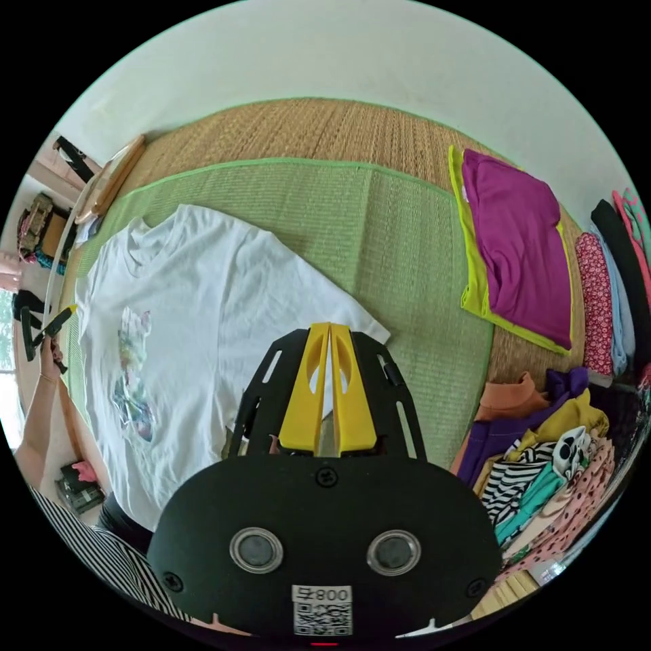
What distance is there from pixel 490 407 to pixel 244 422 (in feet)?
0.88

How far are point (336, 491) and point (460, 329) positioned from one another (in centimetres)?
25.6

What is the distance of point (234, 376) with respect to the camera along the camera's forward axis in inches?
8.86

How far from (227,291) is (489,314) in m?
0.36

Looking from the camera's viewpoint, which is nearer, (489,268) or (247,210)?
(489,268)

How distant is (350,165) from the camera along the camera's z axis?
0.768 feet

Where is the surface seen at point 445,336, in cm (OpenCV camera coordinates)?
(15.2, 0.6, 22.2)

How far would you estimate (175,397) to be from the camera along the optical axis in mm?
230

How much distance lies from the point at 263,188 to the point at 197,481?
1.123ft

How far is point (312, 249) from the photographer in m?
0.23

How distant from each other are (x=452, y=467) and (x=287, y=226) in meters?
0.42

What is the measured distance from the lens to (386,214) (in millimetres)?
231

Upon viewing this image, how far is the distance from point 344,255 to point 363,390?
0.19 meters

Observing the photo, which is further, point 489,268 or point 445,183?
point 445,183

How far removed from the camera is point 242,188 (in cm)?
24.4

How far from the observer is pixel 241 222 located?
23.6 cm

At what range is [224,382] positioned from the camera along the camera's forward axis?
0.731 ft

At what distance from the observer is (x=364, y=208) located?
22.6cm

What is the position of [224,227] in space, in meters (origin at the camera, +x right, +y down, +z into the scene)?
(-0.158, -0.157, 0.241)

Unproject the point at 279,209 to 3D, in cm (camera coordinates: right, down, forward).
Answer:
(-7.1, -17.6, 23.9)
